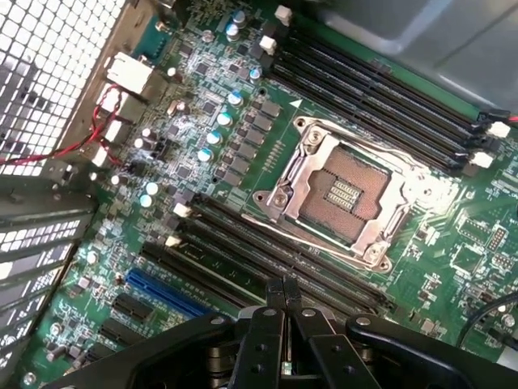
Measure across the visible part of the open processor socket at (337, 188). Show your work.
Physical size: about 8.2 cm
Endpoints: (288, 164), (402, 221)
Size in the image = sqrt((402 - 288)^2 + (221 - 164)^2) = 127 px
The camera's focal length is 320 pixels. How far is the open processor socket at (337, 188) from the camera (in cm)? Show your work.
Distance from the camera = focal length * physical size / size in the image = 320 * 8.2 / 127 = 20.7 cm
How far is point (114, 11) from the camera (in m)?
0.170
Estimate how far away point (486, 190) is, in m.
0.204
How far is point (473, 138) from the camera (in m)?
0.192
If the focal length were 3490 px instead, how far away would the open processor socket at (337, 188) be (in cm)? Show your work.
Distance from the camera = focal length * physical size / size in the image = 3490 * 8.2 / 127 = 225.3 cm
